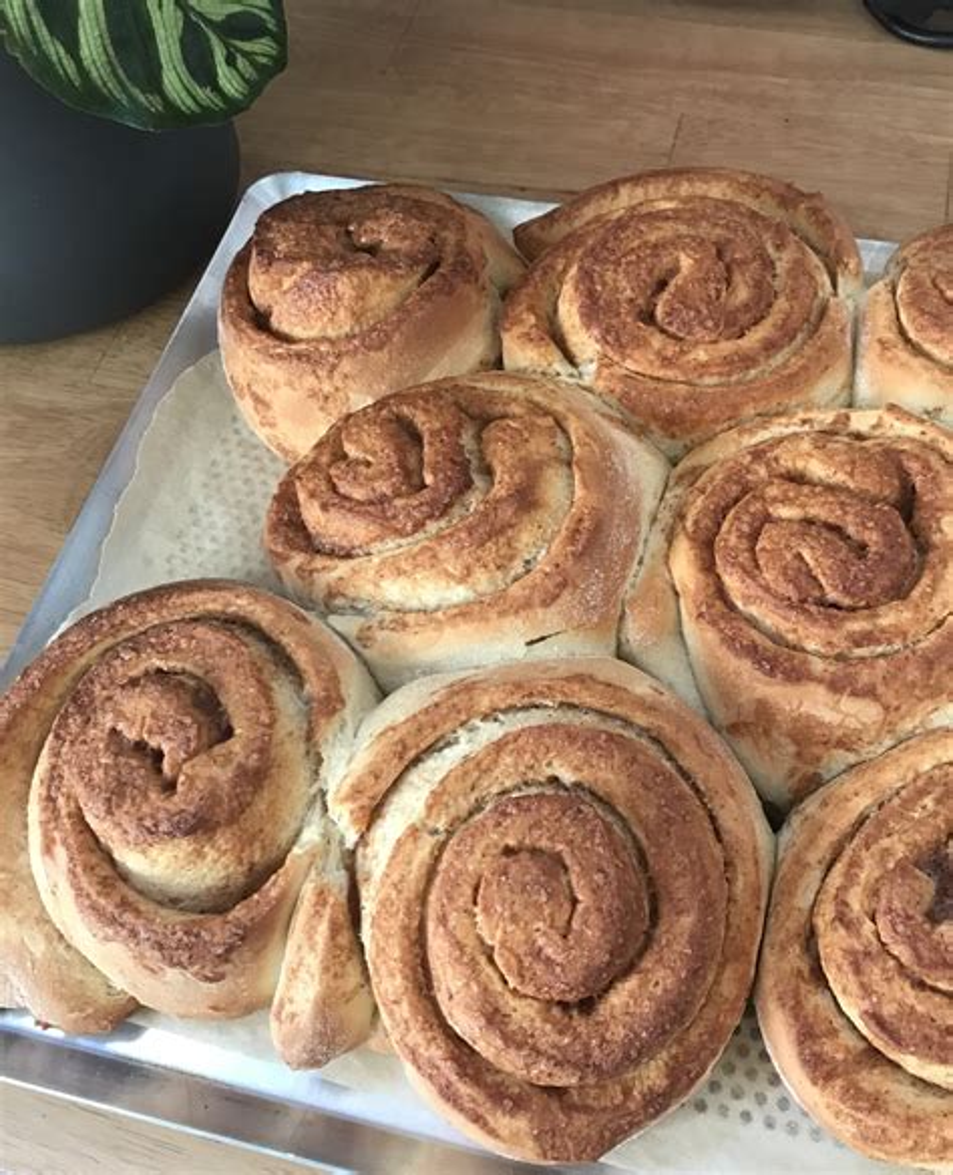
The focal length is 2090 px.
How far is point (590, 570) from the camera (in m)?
0.508
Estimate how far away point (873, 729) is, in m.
0.491
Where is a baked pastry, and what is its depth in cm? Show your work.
Location: (553, 896)
Endpoints: (517, 666), (594, 1157)
Apparent size = sqrt((594 - 517)^2 + (1157 - 666)^2) = 497 px
True size ≈ 11.0 cm
Depth = focal length * true size / apparent size = 2090 * 11.0 / 497 = 46.3 cm
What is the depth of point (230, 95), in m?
0.550
